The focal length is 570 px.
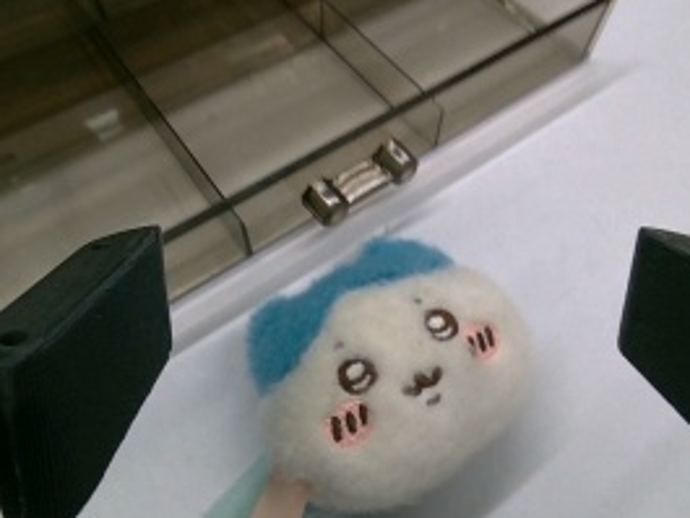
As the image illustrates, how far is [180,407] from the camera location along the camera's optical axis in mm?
145

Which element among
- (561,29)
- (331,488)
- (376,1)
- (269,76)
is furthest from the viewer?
(376,1)

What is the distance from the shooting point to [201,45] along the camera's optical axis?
20.9cm

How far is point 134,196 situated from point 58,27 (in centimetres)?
5.2

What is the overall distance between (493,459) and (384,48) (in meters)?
0.15

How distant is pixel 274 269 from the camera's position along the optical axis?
0.17 m

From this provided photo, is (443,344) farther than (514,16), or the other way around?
(514,16)

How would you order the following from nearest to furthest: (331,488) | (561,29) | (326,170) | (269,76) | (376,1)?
(331,488), (326,170), (561,29), (269,76), (376,1)

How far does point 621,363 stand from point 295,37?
0.16 meters

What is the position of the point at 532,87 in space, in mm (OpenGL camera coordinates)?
(67, 61, -197)

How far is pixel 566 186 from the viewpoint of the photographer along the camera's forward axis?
0.18m

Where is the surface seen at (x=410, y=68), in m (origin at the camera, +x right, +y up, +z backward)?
(0.024, 0.070, -0.205)

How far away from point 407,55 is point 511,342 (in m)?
0.13

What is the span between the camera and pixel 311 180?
155 millimetres

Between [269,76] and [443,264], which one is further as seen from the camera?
[269,76]

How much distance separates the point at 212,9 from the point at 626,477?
0.691 ft

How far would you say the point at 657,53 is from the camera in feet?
0.69

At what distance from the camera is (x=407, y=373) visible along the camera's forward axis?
0.369 ft

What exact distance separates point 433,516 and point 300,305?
0.06m

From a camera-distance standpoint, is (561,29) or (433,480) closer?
(433,480)

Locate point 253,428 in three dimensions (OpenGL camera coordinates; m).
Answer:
(-0.023, -0.042, -0.142)

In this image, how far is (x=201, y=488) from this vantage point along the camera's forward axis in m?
0.14

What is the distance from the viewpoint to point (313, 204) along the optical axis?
15.7 cm
